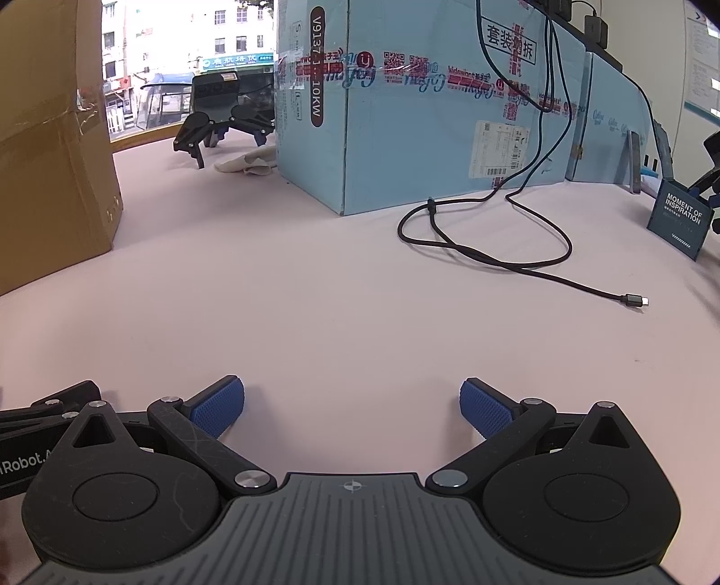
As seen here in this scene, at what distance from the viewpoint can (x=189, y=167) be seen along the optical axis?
480mm

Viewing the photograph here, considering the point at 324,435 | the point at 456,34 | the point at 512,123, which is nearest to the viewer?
the point at 324,435

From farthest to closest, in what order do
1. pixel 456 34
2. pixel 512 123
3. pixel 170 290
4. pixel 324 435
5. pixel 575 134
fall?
pixel 575 134
pixel 512 123
pixel 456 34
pixel 170 290
pixel 324 435

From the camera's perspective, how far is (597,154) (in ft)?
1.73

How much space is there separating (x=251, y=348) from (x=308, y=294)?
0.189 ft

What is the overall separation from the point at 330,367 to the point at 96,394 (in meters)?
0.12

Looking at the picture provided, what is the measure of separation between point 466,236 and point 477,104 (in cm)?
17.1

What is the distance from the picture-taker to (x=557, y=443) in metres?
0.08

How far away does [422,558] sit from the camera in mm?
36

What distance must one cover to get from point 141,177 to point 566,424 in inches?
24.28

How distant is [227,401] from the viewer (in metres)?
0.12

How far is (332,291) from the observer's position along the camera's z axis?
22.3 centimetres

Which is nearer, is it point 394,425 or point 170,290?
point 394,425

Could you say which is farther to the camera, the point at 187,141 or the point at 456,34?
the point at 187,141

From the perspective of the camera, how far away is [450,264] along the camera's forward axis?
0.833ft

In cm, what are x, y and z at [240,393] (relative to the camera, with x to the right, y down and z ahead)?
(-4.8, 4.1, 13.9)

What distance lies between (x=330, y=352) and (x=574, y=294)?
203 mm

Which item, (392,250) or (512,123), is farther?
(512,123)

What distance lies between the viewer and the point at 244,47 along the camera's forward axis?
109.91 inches

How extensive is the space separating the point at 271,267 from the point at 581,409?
22.6cm

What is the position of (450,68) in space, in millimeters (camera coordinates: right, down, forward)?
(103, -239, 274)

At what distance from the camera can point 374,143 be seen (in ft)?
0.94

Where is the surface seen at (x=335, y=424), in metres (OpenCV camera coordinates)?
(-0.007, 0.055, 0.144)
